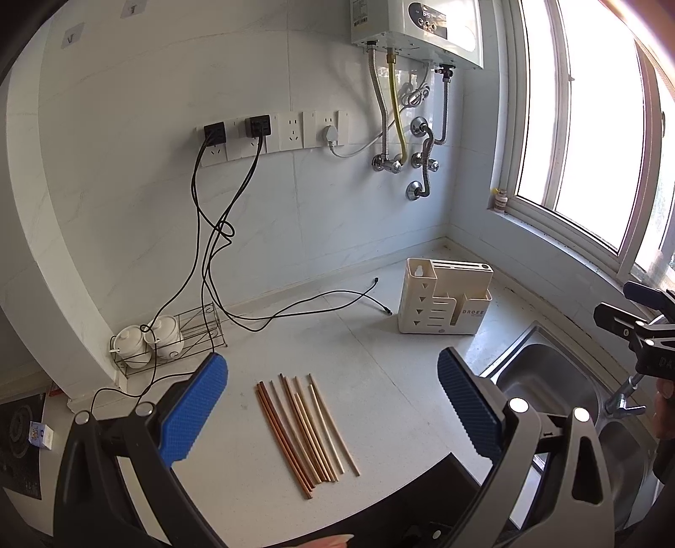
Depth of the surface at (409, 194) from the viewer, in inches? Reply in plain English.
The depth is 28.9 inches.
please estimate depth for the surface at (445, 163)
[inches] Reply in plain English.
It's roughly 29.3 inches from the lens.
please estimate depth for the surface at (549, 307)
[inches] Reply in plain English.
Depth: 23.5 inches.
